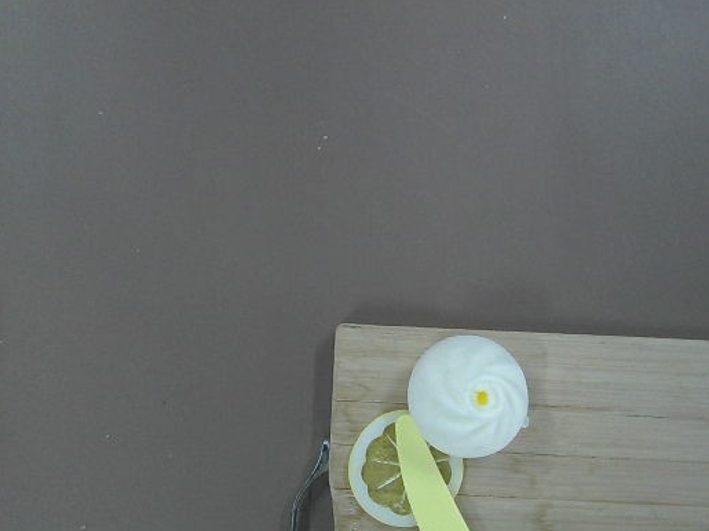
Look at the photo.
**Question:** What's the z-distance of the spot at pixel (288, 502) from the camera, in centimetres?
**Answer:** 34.1 centimetres.

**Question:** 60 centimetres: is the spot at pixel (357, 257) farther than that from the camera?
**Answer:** No.

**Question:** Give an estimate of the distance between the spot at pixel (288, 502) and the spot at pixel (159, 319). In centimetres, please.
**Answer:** 12.2 centimetres.

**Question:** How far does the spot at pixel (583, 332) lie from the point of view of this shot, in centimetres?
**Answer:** 35.7 centimetres.

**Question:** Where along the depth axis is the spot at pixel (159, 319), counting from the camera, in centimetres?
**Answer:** 35.3 centimetres.

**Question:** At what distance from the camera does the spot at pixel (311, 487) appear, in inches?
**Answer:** 13.4 inches.

